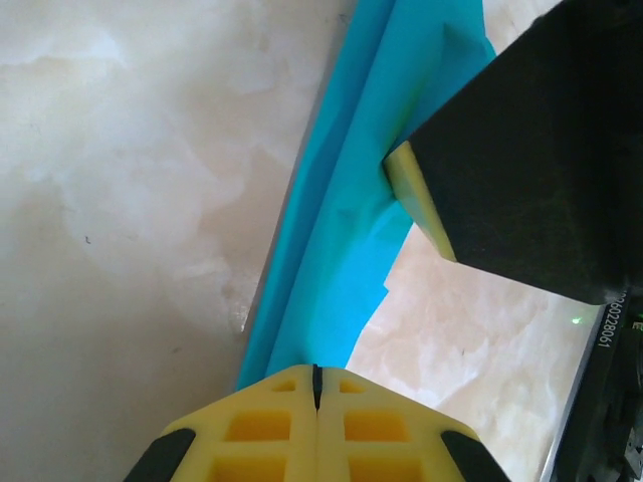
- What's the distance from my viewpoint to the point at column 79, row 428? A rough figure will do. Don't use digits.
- Eight centimetres
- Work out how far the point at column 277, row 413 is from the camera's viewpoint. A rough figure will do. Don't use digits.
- Seven centimetres
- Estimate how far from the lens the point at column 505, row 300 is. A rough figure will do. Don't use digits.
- Seventeen centimetres
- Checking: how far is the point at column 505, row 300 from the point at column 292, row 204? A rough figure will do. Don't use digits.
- Twelve centimetres
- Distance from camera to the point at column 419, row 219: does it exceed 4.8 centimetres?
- Yes
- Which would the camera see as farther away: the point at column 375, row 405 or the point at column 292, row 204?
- The point at column 292, row 204
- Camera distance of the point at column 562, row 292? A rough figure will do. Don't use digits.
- Nine centimetres
